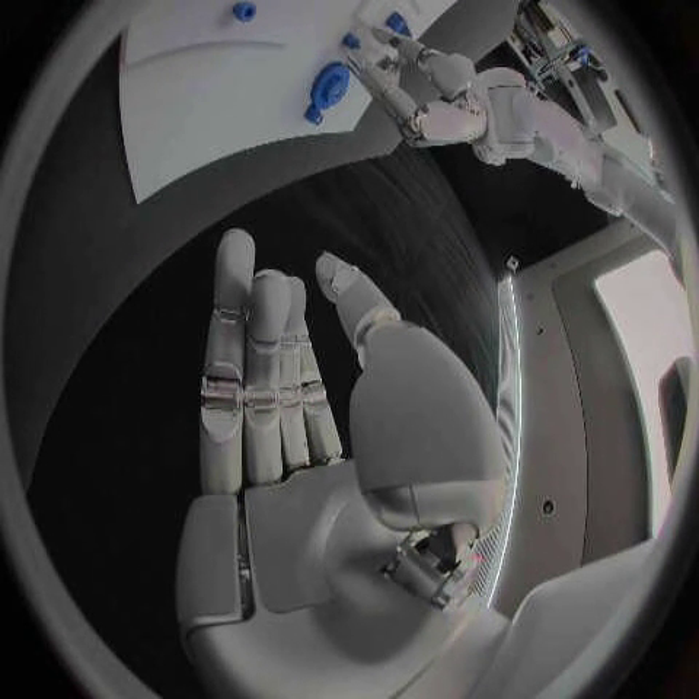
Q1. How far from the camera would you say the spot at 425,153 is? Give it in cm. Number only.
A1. 206.0

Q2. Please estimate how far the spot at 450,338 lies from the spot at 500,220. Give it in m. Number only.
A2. 2.512

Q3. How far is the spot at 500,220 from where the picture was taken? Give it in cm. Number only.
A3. 226.8

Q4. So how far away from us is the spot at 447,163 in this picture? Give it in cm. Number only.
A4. 223.4

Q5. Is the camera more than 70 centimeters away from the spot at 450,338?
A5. yep

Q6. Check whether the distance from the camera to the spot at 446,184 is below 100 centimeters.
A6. nope

